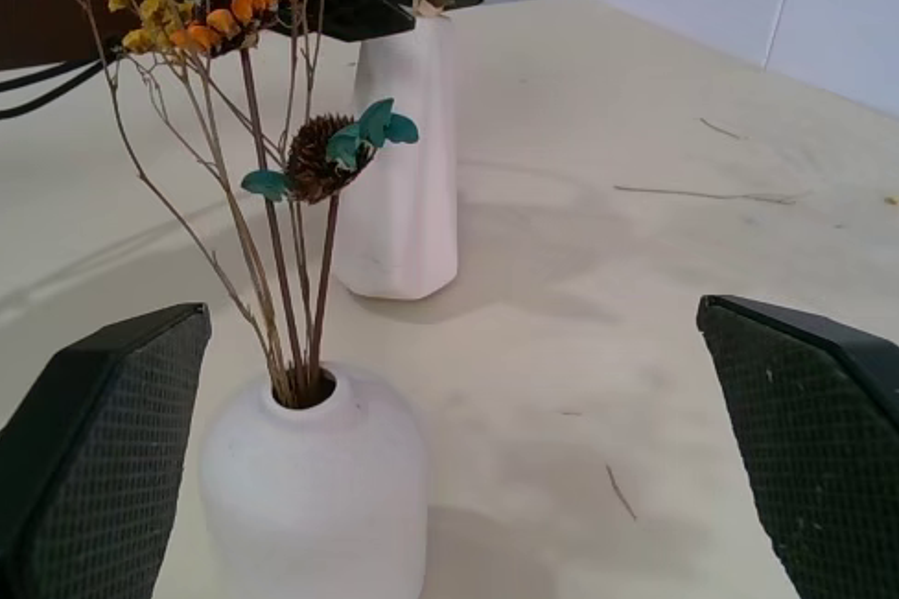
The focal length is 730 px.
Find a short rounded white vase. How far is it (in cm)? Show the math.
Pixel: (315, 494)
Endpoints: (214, 538), (426, 498)
Apparent size = sqrt((426 - 214)**2 + (538 - 498)**2) = 216 px
Physical size ~ 6.4 cm
Depth = focal length * physical size / apparent size = 730 * 6.4 / 216 = 21.6 cm
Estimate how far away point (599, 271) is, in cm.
44.4
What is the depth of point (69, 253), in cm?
45.0
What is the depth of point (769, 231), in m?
0.490
